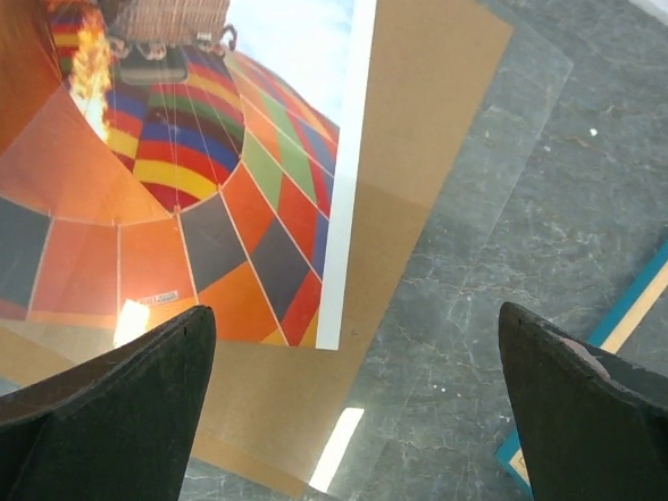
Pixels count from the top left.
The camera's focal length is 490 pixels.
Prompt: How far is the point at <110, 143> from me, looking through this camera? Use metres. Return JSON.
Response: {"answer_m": 0.321}

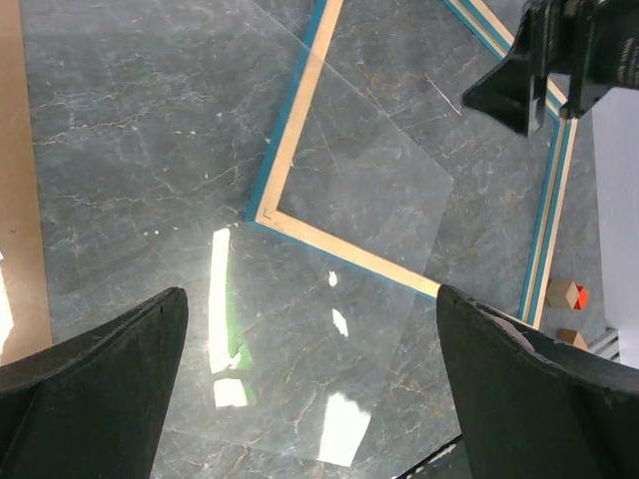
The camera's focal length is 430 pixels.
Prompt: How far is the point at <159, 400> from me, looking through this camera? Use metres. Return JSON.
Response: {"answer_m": 0.120}

